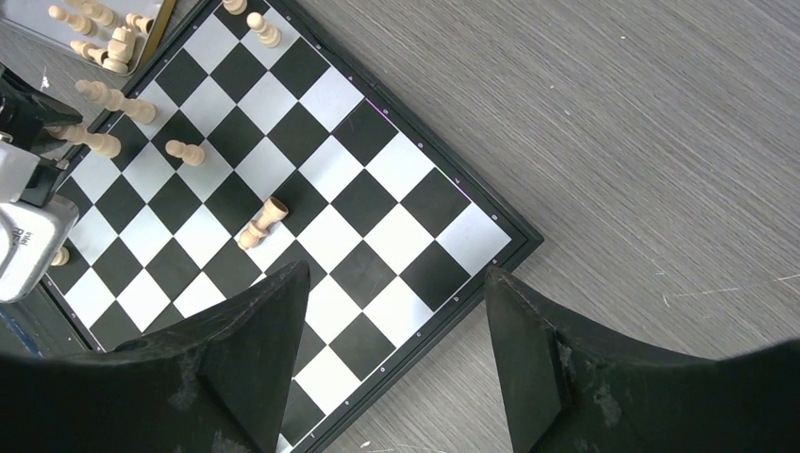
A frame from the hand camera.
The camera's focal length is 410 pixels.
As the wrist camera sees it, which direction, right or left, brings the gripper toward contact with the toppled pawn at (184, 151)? left
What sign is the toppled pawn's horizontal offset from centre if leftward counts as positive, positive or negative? positive
